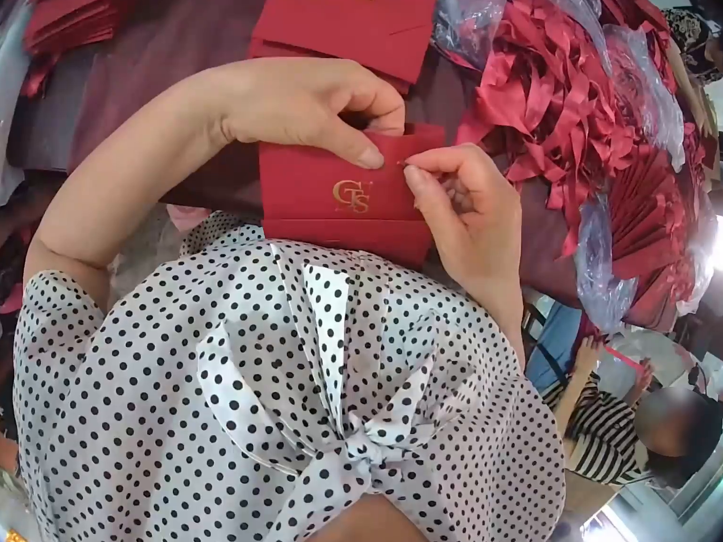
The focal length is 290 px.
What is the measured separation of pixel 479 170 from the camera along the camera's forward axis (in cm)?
15.4

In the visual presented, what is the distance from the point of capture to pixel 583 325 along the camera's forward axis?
738mm

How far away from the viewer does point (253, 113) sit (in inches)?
4.92

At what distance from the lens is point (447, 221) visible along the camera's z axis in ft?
0.575

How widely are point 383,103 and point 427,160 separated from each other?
44 millimetres

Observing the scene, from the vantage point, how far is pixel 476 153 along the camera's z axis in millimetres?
155

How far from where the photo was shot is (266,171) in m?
0.191

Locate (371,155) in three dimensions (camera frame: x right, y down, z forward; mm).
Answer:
(6, -71, 169)

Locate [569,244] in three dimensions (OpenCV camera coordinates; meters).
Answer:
(0.285, -0.037, 0.322)

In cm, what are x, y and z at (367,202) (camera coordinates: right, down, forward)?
(0.4, -4.9, 20.4)

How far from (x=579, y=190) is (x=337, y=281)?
337mm

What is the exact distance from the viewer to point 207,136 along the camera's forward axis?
13.7 centimetres

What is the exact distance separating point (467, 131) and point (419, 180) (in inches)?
3.32

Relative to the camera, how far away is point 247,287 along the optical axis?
0.153m

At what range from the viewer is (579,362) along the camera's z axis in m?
0.629
